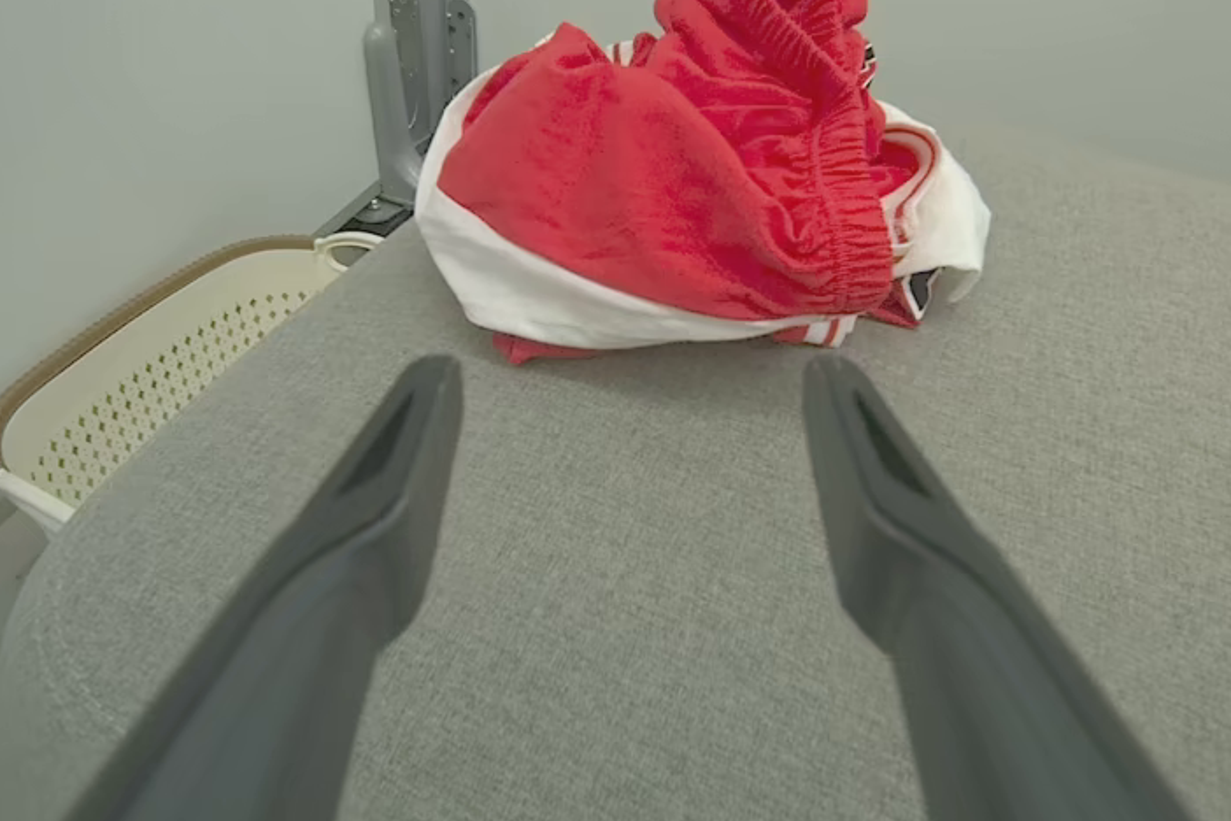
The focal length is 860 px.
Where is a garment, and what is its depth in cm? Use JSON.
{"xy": [679, 190], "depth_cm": 26.4}
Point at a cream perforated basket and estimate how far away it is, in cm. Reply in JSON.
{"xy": [79, 413], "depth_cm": 56.6}
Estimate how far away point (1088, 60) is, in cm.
72.7
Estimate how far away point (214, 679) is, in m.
0.065
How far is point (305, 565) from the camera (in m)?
0.075
